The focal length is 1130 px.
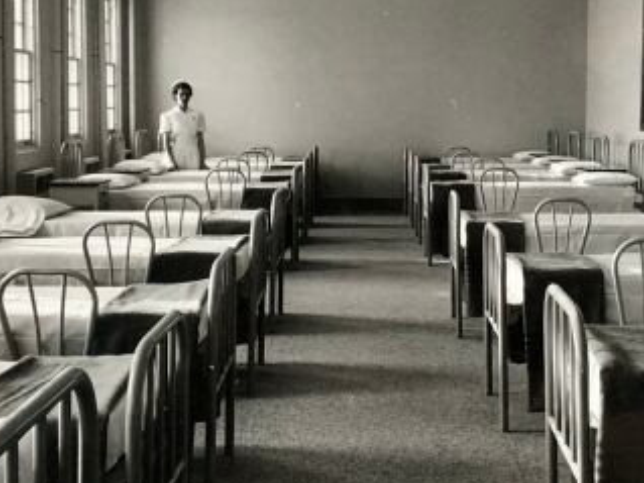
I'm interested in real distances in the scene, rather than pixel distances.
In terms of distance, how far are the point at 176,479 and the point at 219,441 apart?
1441 millimetres

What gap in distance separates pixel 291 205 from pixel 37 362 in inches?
235

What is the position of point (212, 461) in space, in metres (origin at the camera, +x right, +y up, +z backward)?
(-0.37, -0.75, -3.93)

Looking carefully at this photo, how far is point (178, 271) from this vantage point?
515 centimetres

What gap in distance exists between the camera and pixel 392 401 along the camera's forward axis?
5255 millimetres

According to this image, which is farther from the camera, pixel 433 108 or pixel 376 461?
pixel 433 108

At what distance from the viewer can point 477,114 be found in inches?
552

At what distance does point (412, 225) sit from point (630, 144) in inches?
93.9

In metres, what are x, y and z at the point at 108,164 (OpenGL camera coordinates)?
(-2.27, 0.82, -12.08)

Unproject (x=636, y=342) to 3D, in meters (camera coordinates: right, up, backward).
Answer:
(0.94, -0.30, -3.34)

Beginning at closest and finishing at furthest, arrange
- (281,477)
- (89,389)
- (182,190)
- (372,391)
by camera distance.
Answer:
1. (89,389)
2. (281,477)
3. (372,391)
4. (182,190)

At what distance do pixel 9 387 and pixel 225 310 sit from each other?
1362 mm

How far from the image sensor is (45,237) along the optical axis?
21.5 ft

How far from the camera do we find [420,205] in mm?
10678

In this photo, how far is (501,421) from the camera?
4.81 metres

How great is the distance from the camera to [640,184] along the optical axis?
1056cm

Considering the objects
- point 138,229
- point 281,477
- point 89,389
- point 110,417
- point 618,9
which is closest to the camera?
point 89,389

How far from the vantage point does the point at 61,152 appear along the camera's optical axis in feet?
33.6

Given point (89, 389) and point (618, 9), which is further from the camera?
point (618, 9)

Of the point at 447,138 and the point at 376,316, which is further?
the point at 447,138

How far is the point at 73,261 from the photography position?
222 inches

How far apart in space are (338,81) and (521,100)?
2.31 m

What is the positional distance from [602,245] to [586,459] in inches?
140
